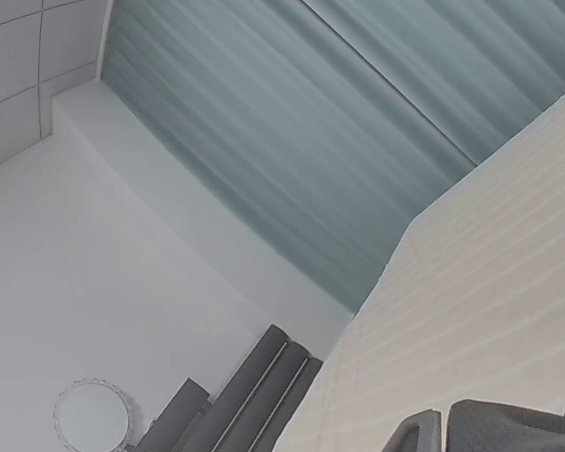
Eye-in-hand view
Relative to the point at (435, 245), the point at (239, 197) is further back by 1.8 m.
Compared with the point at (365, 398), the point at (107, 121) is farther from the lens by 2.3 m.
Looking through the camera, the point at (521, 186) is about 0.8 m away.
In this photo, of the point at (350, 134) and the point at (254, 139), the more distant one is the point at (254, 139).
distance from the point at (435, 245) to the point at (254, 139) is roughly 1.6 m
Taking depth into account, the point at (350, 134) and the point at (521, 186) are 1.3 m apart.
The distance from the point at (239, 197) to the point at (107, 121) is 1.2 m.
